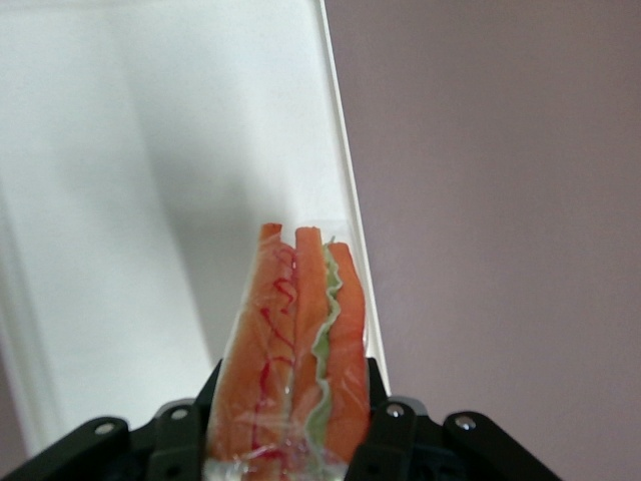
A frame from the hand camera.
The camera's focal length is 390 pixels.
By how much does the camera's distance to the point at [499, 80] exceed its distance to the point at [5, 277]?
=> 1.7 in
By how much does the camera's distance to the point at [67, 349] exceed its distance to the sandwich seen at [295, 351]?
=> 6.3 in
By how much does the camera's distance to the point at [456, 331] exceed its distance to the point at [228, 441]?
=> 9.1 in
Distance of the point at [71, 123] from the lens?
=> 10.9 in
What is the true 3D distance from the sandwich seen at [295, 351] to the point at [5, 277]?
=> 10.6 in
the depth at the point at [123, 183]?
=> 11.2 in
